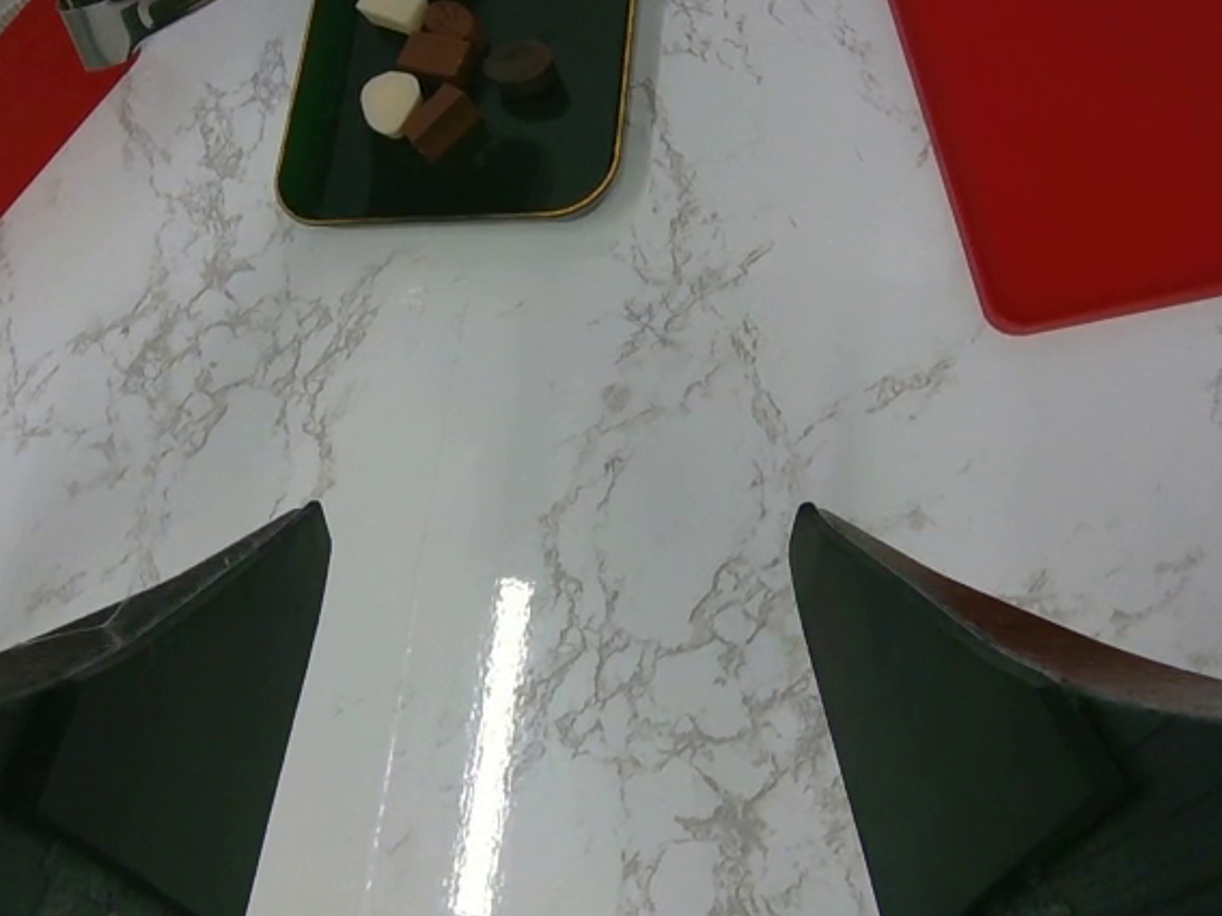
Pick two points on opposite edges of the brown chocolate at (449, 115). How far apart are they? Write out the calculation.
Physical span ≈ 3.6 cm
Endpoints: (414, 146), (470, 99)
Span in pixels = √((470 − 414)² + (146 − 99)²) = 73 px
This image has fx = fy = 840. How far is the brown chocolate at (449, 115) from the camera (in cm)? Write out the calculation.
Depth = focal length × physical span ÷ span in pixels = 840 × 3.6 ÷ 73 = 41.4 cm
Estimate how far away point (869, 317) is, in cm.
35.8
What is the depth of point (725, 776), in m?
0.327
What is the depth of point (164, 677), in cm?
9.0
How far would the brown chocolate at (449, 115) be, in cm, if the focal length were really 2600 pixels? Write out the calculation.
Depth = focal length × physical span ÷ span in pixels = 2600 × 3.6 ÷ 73 = 128.2 cm
